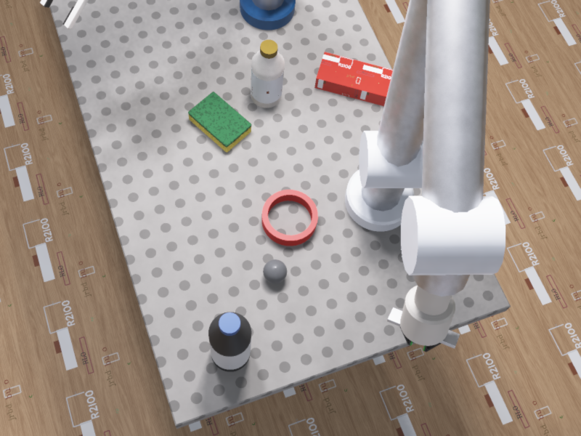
Pick the farther one: the bottle at (230, 341) or pixel (365, 110).

pixel (365, 110)

please estimate depth for the sponge at (219, 121)
Use metres. Leave out the unit.

1.4

Find which of the box at (354, 78) and pixel (393, 49) lies farther from the camera.

pixel (393, 49)

So which is further, the ball at (274, 271) or pixel (468, 42)?

ball at (274, 271)

Which one is more distant from the lens: pixel (127, 323) or pixel (219, 203)?

pixel (127, 323)

please estimate depth for pixel (387, 112)
Use metres. Leave out the unit.

1.1

what depth is pixel (399, 201) at
Use metres. Leave out the unit.

1.3

how far is it the bottle at (230, 341) to the ball at (274, 271)
Use metres. Leave out the unit.

0.2

